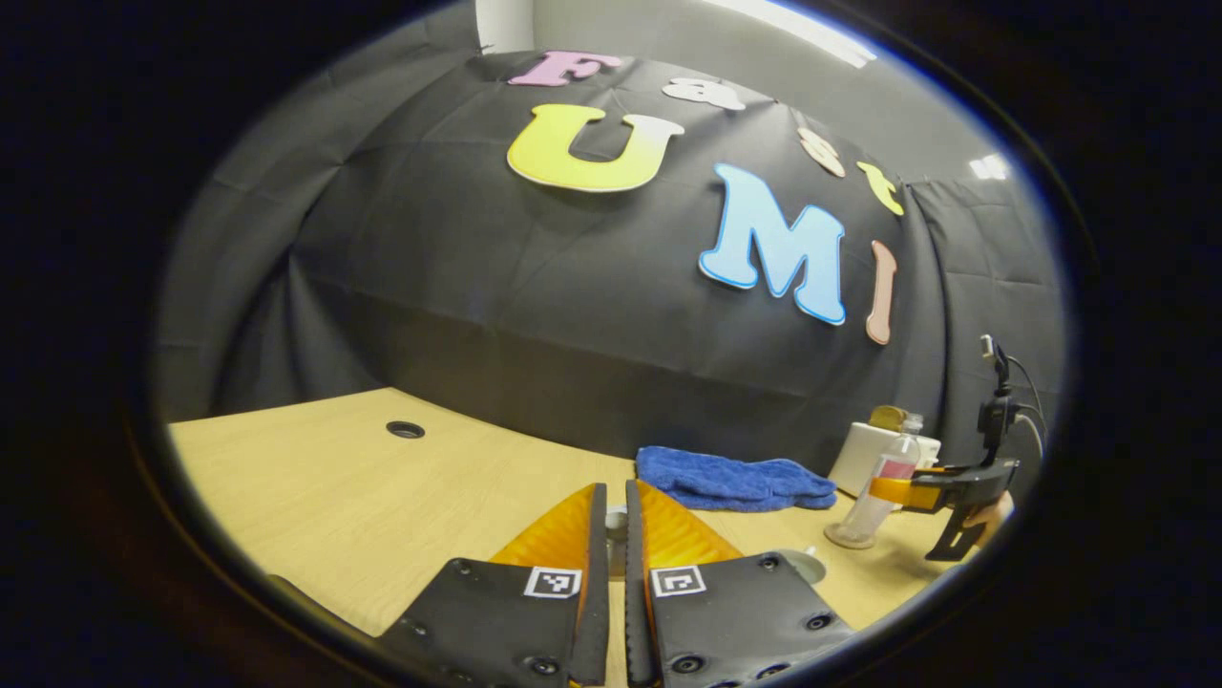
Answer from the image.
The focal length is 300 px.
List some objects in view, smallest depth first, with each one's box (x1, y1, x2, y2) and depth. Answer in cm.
blue towel: [636, 446, 836, 512], 37.3 cm
yellow letter: [507, 104, 685, 192], 47.7 cm
blue letter: [699, 163, 845, 325], 52.8 cm

